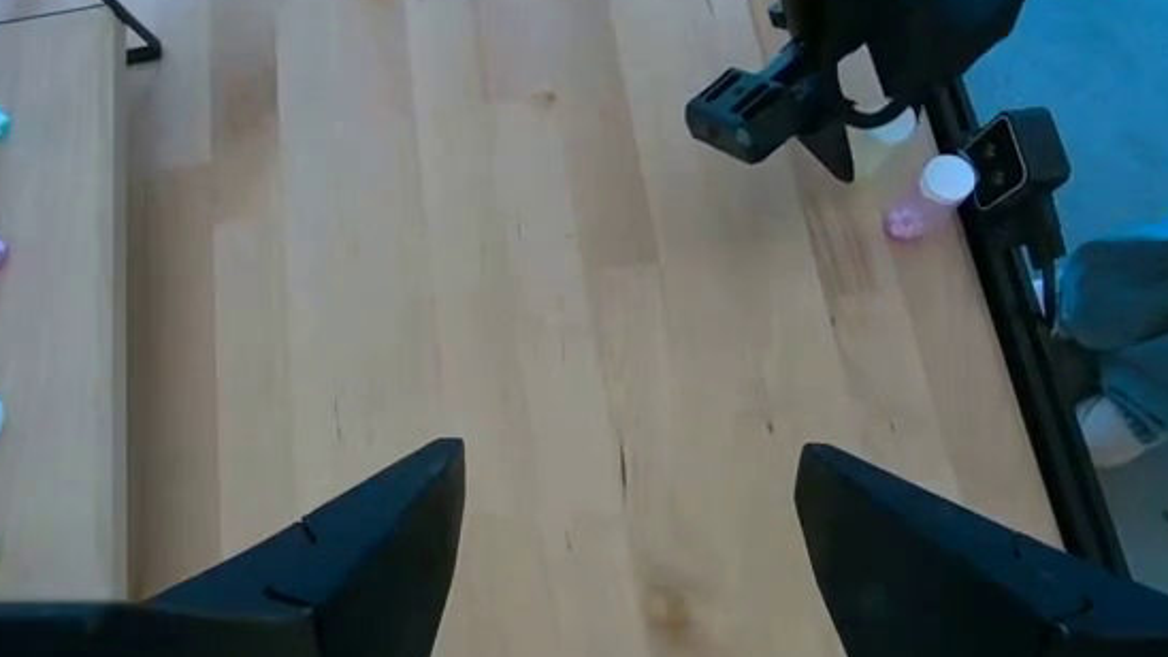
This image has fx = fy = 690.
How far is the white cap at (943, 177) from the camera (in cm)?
36.5
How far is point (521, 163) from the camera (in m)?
0.451
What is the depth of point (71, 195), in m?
0.409
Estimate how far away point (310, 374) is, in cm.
42.4
